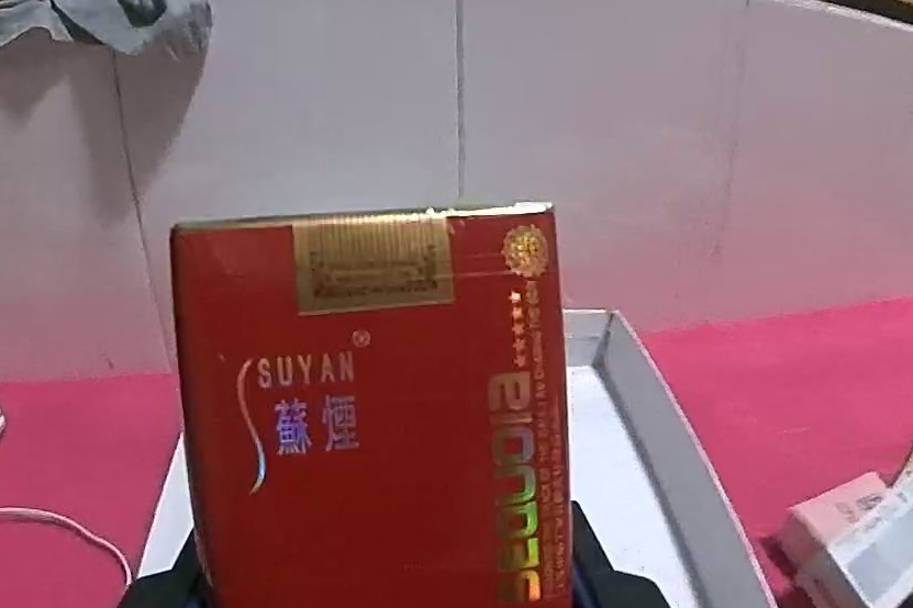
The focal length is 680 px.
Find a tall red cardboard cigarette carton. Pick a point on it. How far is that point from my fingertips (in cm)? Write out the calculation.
Where the fingertips would meet: pixel (391, 516), depth ≈ 13.1 cm
Tall red cardboard cigarette carton: pixel (382, 490), depth ≈ 8.5 cm
Ahead = object depth - fingertip depth = 8.5 - 13.1 = -4.6 cm
Right of the fingertips ≈ -0.1 cm
Down from the fingertips ≈ -1.6 cm
Total distance = sqrt(ahead^2 + right^2 + down^2) = sqrt((-4.6)^2 + (-0.1)^2 + (-1.6)^2) = 4.9 cm
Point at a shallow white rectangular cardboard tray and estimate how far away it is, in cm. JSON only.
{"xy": [685, 468], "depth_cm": 31.9}
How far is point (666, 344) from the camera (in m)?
0.463
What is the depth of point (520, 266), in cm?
8.8
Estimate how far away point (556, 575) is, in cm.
8.9
